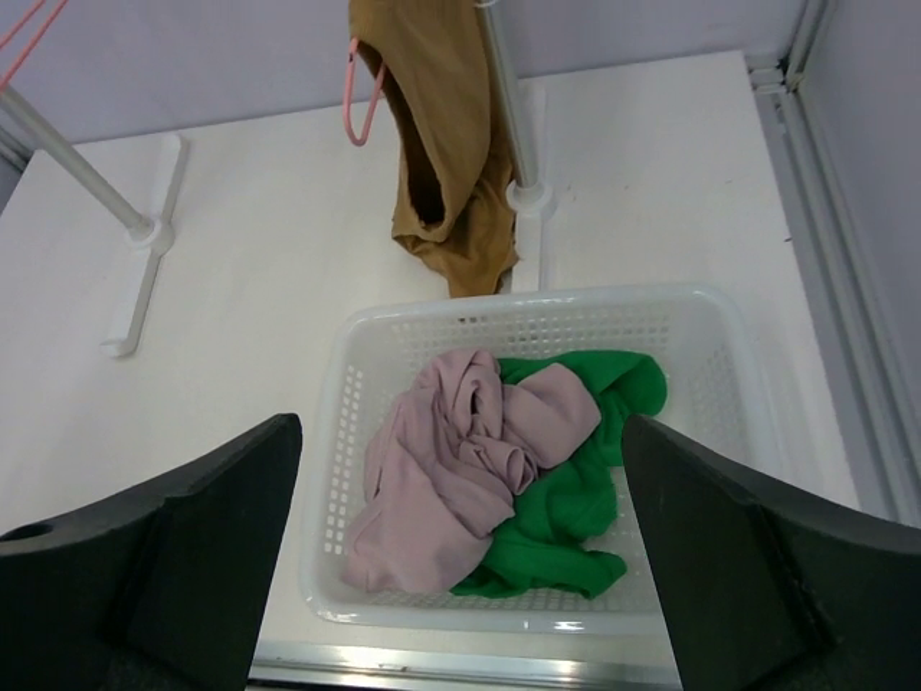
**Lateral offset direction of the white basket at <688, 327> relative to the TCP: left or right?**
right

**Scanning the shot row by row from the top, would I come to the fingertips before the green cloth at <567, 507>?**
Yes

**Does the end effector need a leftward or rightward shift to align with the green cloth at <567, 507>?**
right

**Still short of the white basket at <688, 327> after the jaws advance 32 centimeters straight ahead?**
No

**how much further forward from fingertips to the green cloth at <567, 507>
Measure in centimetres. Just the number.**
10.0

